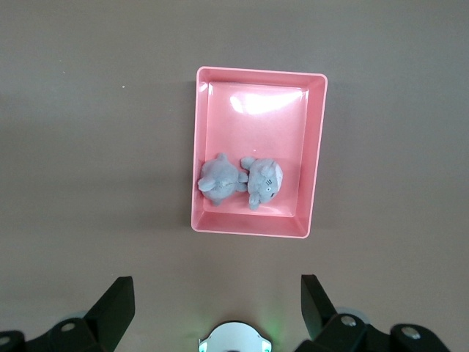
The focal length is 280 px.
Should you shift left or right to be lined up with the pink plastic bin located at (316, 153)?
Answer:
right
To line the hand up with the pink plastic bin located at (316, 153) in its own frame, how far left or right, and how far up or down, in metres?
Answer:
right 0.170 and up 0.060
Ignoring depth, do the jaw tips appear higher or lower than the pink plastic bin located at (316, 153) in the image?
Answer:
lower
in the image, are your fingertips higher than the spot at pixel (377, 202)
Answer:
no
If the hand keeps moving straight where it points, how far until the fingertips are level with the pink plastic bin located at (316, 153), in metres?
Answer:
0.389
